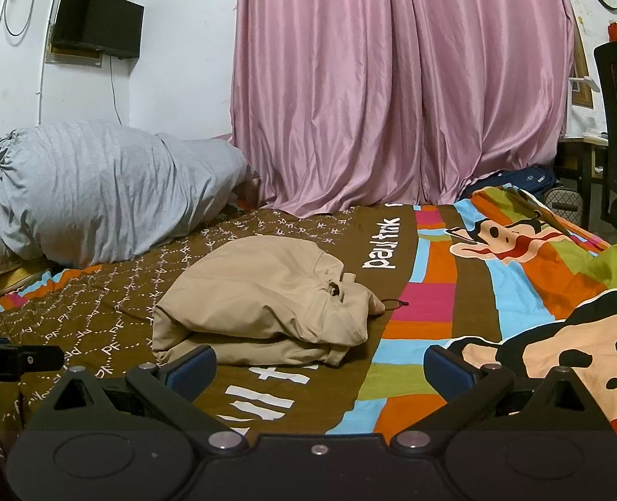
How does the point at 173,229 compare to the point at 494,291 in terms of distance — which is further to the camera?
the point at 173,229

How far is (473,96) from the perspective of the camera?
1166 mm

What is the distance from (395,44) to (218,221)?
1.087m

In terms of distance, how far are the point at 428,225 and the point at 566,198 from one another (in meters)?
0.628

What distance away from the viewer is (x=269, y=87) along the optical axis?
4.426ft

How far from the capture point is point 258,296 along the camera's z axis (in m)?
0.345

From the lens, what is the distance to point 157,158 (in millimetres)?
1010

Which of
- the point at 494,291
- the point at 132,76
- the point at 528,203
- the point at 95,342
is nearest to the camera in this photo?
the point at 95,342

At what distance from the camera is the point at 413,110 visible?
1227 mm

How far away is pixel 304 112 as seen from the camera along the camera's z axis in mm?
1314

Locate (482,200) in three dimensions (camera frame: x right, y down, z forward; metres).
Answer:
(0.615, -0.185, 1.007)

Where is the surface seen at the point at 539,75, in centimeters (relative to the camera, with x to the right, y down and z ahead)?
(111.5, -88.9, 108.5)

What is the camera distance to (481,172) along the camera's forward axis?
49.99 inches

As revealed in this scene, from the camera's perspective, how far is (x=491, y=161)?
125.1 centimetres

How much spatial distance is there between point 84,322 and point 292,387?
1.404ft

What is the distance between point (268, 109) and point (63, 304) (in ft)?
3.888

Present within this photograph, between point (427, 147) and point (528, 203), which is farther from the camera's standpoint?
point (427, 147)

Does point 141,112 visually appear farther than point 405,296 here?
Yes

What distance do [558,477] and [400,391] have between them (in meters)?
0.256

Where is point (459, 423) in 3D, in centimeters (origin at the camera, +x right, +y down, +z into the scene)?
(3.3, 3.7, 5.7)

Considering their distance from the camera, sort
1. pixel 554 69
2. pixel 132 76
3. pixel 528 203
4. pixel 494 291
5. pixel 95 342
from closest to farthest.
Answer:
1. pixel 95 342
2. pixel 494 291
3. pixel 528 203
4. pixel 554 69
5. pixel 132 76

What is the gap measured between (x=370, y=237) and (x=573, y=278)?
21.59 inches

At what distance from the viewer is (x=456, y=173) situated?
4.199ft
